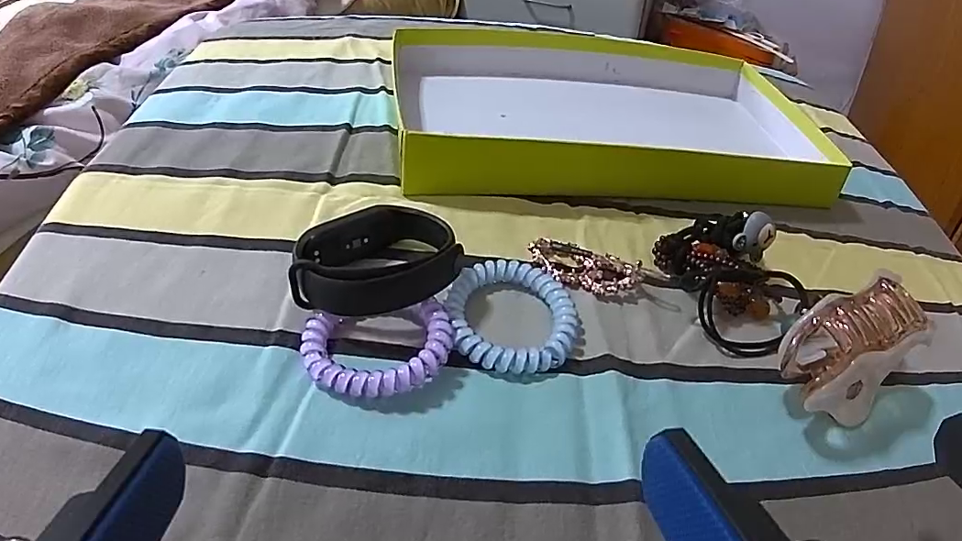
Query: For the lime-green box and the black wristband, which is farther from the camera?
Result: the lime-green box
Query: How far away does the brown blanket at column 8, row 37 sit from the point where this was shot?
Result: 588 mm
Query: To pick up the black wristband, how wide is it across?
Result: 67 mm
